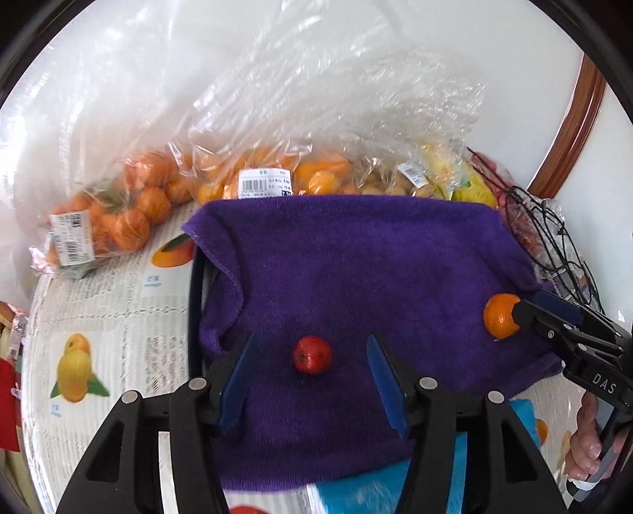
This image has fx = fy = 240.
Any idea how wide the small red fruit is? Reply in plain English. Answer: The small red fruit is roughly 2.5 centimetres across.
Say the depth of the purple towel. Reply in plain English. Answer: Looking through the camera, the purple towel is about 21.6 centimetres away.
